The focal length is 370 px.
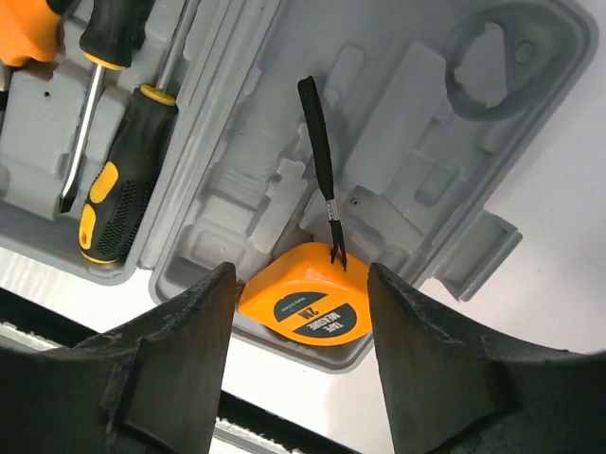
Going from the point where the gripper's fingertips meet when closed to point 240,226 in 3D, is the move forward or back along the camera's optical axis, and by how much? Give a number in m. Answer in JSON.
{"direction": "forward", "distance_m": 0.038}

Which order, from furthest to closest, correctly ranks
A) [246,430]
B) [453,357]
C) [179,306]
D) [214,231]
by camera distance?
1. [246,430]
2. [214,231]
3. [179,306]
4. [453,357]

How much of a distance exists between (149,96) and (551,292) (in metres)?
0.242

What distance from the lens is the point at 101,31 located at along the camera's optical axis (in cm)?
13.4

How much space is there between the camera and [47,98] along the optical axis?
149 mm

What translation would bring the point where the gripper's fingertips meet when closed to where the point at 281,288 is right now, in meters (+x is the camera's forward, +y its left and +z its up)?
(0.017, 0.009, -0.011)

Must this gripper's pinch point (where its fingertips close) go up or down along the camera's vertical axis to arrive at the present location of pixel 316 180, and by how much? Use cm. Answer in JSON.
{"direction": "up", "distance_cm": 3.8}

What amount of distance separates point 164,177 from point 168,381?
10.6 cm

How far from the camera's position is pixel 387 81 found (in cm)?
15.7

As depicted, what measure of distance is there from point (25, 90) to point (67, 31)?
3.0 centimetres

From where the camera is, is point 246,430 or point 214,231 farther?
point 246,430

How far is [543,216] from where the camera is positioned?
0.200 metres

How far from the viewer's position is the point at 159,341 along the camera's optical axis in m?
0.073

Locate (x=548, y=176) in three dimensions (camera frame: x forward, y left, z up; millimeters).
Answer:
(190, -126, 26)

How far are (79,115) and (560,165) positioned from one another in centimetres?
22.8

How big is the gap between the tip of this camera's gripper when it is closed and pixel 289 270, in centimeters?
1.7

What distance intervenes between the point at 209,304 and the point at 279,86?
4.06 inches

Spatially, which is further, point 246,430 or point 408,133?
point 246,430

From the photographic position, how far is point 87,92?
149 mm

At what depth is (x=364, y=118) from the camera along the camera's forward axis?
16.6cm

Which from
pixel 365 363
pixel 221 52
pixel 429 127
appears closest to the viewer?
pixel 221 52

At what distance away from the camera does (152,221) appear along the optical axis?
168 mm

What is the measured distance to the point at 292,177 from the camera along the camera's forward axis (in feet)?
0.550

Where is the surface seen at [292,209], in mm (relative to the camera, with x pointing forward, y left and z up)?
(173, 7, 8)

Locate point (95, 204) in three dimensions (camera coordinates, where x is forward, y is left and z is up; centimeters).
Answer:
(15.8, 9.1, 1.0)

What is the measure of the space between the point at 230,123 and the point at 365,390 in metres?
0.195
